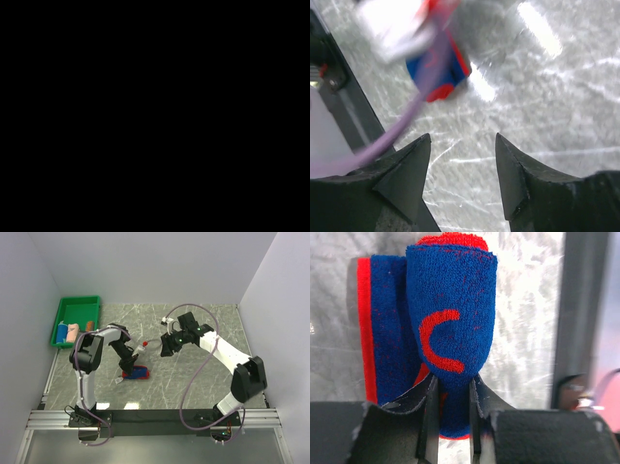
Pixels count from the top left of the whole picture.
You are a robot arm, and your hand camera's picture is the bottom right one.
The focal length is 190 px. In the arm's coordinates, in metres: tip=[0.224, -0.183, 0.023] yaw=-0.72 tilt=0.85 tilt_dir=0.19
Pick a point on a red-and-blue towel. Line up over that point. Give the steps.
Red-and-blue towel: pixel (450, 304)
Going straight down, the gripper lands at: (444, 364)
Gap right in the picture ≈ -0.021 m, ignoring height (the point only appears right of the landing spot because of the viewpoint)
Gap up in the picture ≈ 0.052 m
Picture right, in the arm's axes = (cos(yaw), sin(yaw)) = (cos(-0.72), sin(-0.72)) = (0.752, -0.659)
Picture up, in the arm's axes = (-sin(yaw), cos(yaw)) = (0.659, 0.752)
Move = gap right × picture right + gap up × picture up = -0.021 × (0.752, -0.659) + 0.052 × (0.659, 0.752) = (0.018, 0.053) m
New position = tip + move = (0.224, -0.183) + (0.018, 0.053) = (0.242, -0.130) m
Distance to move = √(0.018² + 0.053²) = 0.056 m
Lined up already (within 0.02 m)? 0.056 ≥ 0.02, so no
